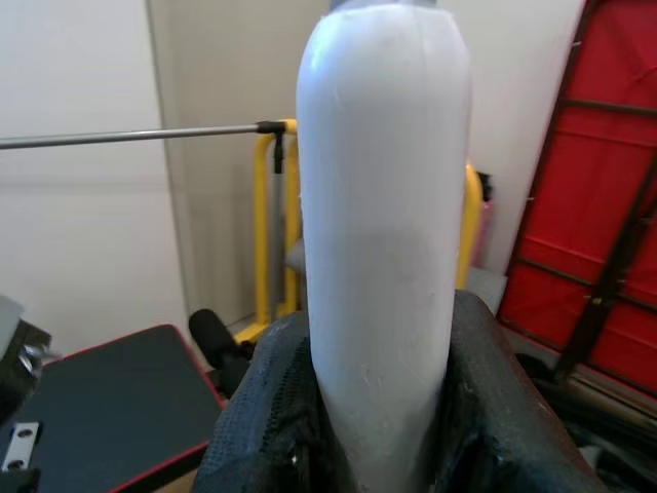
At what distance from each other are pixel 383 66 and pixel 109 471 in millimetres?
612

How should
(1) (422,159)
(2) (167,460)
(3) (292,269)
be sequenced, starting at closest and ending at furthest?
(1) (422,159) → (2) (167,460) → (3) (292,269)

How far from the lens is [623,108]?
862mm

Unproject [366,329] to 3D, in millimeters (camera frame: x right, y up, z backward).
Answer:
(5, -13, -60)

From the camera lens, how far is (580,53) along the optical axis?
0.885 meters

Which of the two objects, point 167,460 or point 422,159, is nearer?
point 422,159

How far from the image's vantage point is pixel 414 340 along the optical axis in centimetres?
6.1

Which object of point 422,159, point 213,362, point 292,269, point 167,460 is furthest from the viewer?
point 292,269

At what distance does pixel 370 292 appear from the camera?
0.194 feet

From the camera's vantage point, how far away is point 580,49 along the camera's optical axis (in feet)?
2.898

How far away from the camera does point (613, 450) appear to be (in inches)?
31.89

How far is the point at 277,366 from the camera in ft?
0.220

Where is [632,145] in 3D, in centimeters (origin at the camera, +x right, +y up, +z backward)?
(63.7, 19.9, -87.1)

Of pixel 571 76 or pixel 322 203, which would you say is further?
pixel 571 76

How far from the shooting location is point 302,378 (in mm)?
66

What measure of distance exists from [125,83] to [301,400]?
0.962 meters

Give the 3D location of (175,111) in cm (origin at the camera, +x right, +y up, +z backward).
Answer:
(-36.5, 30.5, -98.4)

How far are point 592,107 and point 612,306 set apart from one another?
460 mm

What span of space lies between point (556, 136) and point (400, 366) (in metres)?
1.075

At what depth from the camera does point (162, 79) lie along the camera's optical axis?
0.934 m

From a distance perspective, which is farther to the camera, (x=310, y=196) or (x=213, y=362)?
(x=213, y=362)

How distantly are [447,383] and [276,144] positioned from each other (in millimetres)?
879
